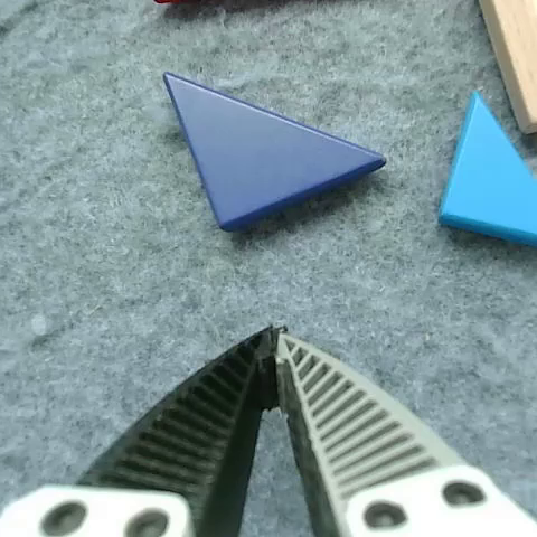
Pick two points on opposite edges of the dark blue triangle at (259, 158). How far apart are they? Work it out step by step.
Real span ~ 3.2 cm
Endpoints: (232, 230), (276, 114)
Apparent span = sqrt((276 - 232)**2 + (230 - 114)**2) = 124 px
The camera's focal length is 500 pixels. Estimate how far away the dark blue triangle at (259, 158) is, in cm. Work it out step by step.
Distance = focal length * real span / apparent span = 500 * 3.2 / 124 = 12.9 cm
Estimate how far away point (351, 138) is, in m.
0.138
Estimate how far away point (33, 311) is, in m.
0.146
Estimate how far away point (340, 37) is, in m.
0.141
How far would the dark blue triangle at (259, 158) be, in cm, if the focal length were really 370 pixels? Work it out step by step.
Distance = focal length * real span / apparent span = 370 * 3.2 / 124 = 9.5 cm
